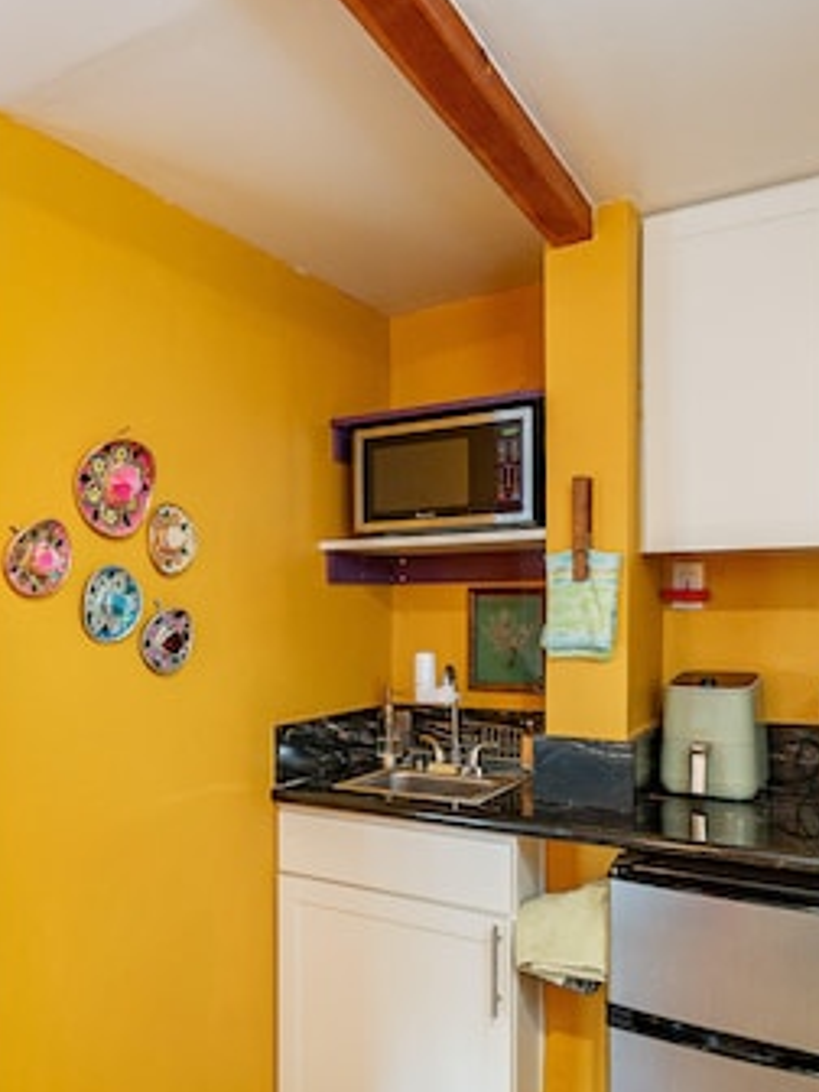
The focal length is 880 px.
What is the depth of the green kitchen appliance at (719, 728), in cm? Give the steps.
Opposite edges: (715, 670), (715, 800)
Actual span ≈ 29.3 cm
Apparent span = 800 - 670 = 130 px
Depth = focal length × actual span / apparent span = 880 × 29.3 / 130 = 198.3 cm
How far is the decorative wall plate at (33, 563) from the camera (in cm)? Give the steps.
Opposite edges: (37, 520), (37, 599)
Actual span ≈ 14.8 cm
Apparent span = 599 - 520 = 79 px
Depth = focal length × actual span / apparent span = 880 × 14.8 / 79 = 164.9 cm
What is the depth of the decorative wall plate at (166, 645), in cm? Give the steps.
Opposite edges: (166, 607), (166, 676)
Actual span ≈ 15.1 cm
Apparent span = 676 - 607 = 69 px
Depth = focal length × actual span / apparent span = 880 × 15.1 / 69 = 192.6 cm
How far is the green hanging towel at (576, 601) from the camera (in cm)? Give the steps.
Opposite edges: (592, 550), (592, 659)
Actual span ≈ 24.6 cm
Apparent span = 659 - 550 = 109 px
Depth = focal length × actual span / apparent span = 880 × 24.6 / 109 = 198.6 cm
